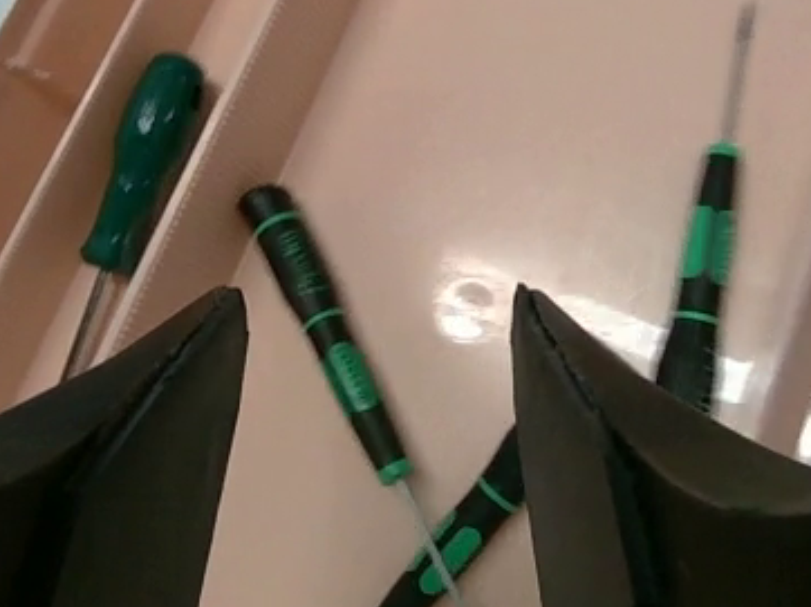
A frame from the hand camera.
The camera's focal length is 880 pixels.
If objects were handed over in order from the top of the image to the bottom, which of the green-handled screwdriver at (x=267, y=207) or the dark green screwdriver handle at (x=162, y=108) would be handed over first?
The dark green screwdriver handle.
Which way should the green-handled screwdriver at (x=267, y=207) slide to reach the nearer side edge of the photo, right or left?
Left.
